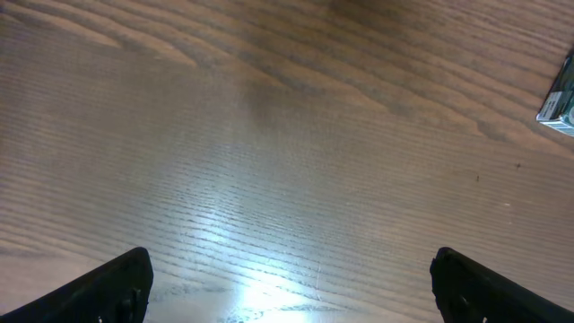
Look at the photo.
Are my fingertips within 20 centimetres of the green packet at <554, 116>? (yes/no)
no
